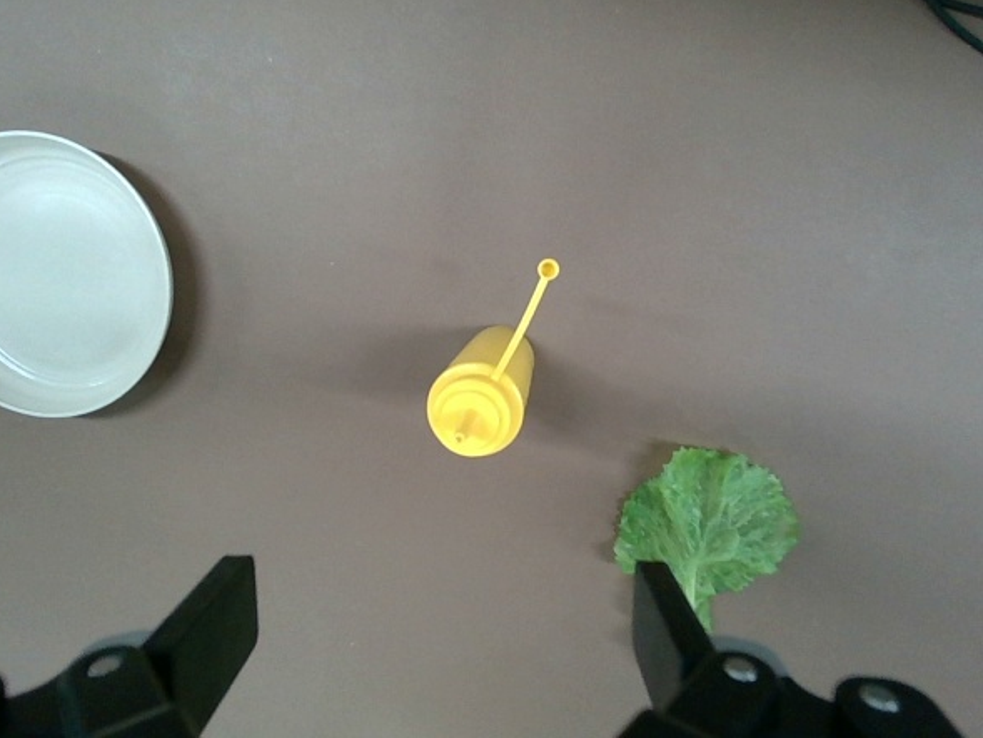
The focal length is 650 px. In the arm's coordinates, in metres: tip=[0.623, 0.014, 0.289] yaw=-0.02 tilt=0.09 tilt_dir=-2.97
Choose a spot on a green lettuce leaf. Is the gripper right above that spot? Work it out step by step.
Green lettuce leaf: at (716, 516)
Where the gripper would land: (494, 429)
Offset right in the picture ≈ 0.140 m
Offset up in the picture ≈ -0.097 m
Picture right, in the arm's axes = (cos(yaw), sin(yaw)) = (cos(-0.02), sin(-0.02)) = (1.000, -0.020)
Picture up, in the arm's axes = (-sin(yaw), cos(yaw)) = (0.020, 1.000)
Move = offset right × picture right + offset up × picture up = 0.140 × (1.000, -0.020) + (-0.097) × (0.020, 1.000) = (0.138, -0.100) m
Goal = tip + move = (0.623, 0.014) + (0.138, -0.100) = (0.761, -0.086) m
Distance to move = √(0.138² + (-0.100)²) = 0.170 m
Lined up (within 0.02 m)? 0.170 ≥ 0.02, so no
